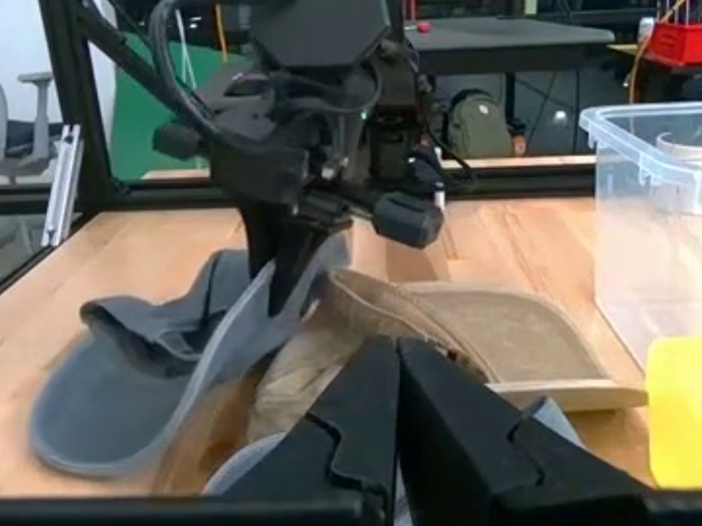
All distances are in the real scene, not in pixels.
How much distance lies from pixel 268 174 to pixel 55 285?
35.7cm

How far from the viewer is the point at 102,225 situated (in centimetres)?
73.3

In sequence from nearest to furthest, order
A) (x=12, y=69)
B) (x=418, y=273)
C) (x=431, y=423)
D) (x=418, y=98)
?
(x=431, y=423) < (x=418, y=273) < (x=418, y=98) < (x=12, y=69)

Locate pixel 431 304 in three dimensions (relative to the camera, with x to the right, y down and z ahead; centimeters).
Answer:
(5.5, 2.9, 43.6)

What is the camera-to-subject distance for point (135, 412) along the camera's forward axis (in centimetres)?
39.1

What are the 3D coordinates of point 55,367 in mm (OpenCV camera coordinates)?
(-211, 74, 447)

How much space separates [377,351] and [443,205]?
0.649 m

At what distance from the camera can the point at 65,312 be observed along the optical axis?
1.724ft

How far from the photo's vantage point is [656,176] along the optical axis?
33.1 cm

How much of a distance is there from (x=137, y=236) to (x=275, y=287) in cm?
34.4

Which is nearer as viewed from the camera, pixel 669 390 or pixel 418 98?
pixel 669 390

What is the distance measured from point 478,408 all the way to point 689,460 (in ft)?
0.975

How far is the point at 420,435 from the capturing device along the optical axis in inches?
3.31

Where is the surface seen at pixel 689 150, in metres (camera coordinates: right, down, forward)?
(0.245, -0.082, 0.458)

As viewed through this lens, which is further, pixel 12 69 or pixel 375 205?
pixel 12 69

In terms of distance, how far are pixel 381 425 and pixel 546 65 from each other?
1.240m

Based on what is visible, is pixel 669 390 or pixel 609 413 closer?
pixel 669 390

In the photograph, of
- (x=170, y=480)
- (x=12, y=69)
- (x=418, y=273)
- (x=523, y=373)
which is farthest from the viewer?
(x=12, y=69)

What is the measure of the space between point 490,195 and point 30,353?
1.708 feet

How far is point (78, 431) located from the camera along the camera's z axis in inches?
14.78

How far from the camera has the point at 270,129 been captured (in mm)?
316

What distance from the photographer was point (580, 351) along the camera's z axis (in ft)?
1.352

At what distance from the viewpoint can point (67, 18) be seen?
0.676m
